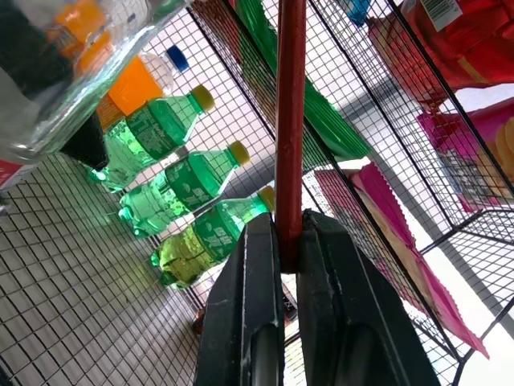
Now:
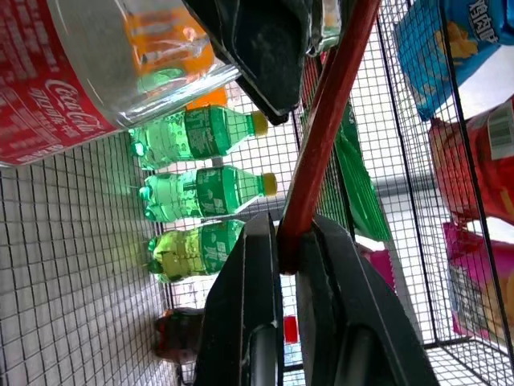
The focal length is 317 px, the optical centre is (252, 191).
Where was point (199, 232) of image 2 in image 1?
[193, 227]
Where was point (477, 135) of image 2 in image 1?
[414, 15]
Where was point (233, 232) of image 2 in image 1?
[225, 213]
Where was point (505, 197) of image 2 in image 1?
[464, 63]
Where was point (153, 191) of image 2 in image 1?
[133, 209]
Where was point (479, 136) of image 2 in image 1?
[416, 15]
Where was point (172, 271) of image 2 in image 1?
[185, 275]
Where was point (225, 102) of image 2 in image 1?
[161, 93]
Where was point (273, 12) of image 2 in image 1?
moved
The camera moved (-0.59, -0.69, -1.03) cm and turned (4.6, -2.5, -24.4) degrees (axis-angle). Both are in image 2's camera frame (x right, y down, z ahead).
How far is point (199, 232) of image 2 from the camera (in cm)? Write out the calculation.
In image 1: (193, 227)
Lens distortion: small
Corrected for the turn = (193, 227) rotated by (-4.6, 2.5, 24.4) degrees = (191, 227)
Disparity in x = 191 − 199 = -8 px, too small to triangulate
Depth by eye ≈ 37.9 cm
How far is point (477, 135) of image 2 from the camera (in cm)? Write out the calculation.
In image 1: (414, 15)
Lens distortion: small
Corrected for the turn = (414, 15) rotated by (-4.6, 2.5, 24.4) degrees = (479, 126)
Disparity in y = 126 − 135 = -9 px, too small to triangulate
Depth by eye ≈ 30.7 cm
